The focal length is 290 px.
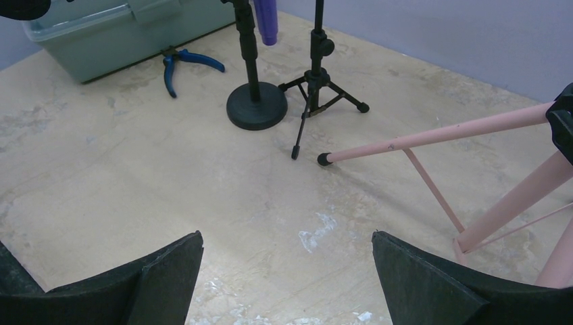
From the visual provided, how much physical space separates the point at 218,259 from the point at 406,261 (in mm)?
323

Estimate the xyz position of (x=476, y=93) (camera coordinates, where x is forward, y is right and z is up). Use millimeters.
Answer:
(544, 345, 135)

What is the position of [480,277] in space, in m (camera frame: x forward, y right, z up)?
(0.081, 0.053, -0.031)

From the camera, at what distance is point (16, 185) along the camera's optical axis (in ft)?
1.501

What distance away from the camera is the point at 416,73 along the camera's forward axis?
581mm

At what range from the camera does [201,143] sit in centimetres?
49.5

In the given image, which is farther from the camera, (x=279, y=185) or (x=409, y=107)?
(x=409, y=107)

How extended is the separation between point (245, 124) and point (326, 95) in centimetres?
16.4

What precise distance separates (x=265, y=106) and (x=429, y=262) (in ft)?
1.486

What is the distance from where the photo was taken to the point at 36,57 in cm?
65.2

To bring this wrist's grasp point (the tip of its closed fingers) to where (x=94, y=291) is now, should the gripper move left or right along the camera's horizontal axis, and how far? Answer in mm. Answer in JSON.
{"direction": "left", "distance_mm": 43}

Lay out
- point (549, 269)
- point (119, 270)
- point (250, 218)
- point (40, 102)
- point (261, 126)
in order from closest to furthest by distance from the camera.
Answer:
point (119, 270)
point (549, 269)
point (250, 218)
point (261, 126)
point (40, 102)

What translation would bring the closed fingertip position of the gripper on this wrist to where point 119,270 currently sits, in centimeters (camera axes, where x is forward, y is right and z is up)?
(-5.8, -5.0, 0.4)

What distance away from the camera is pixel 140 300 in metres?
0.083

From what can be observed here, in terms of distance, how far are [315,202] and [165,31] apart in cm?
48.1

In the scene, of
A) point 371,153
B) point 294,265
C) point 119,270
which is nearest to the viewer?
point 119,270

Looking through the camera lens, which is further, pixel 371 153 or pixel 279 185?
pixel 279 185

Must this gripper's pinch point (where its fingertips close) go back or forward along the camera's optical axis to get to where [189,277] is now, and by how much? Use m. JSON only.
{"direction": "back", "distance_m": 0.023}

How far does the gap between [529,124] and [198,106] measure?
48.9 cm

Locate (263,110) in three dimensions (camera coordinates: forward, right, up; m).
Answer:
(0.512, -0.050, 0.097)

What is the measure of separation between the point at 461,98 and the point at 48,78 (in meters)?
0.829

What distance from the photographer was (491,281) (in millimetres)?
76

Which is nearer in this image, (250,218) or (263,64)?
(250,218)

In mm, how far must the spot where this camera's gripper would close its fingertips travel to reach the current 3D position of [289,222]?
267

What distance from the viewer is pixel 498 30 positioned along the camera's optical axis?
49.7cm

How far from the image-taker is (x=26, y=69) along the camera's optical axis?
62.7cm

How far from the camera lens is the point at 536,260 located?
0.369m
